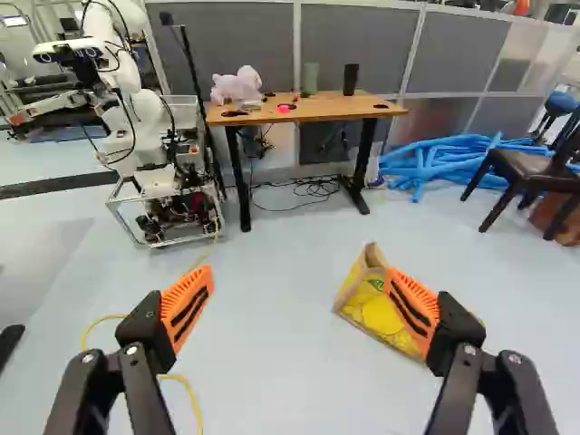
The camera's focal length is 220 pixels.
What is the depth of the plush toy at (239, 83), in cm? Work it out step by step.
Physical size ~ 28.0 cm
Edges: (212, 87), (261, 81)
Size in the image = sqrt((261 - 212)**2 + (87 - 81)**2) = 49 px
Distance = focal length * physical size / size in the image = 220 * 28.0 / 49 = 125.7 cm
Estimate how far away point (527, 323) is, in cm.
100.5
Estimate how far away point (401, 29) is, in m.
1.38
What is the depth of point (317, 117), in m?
1.07
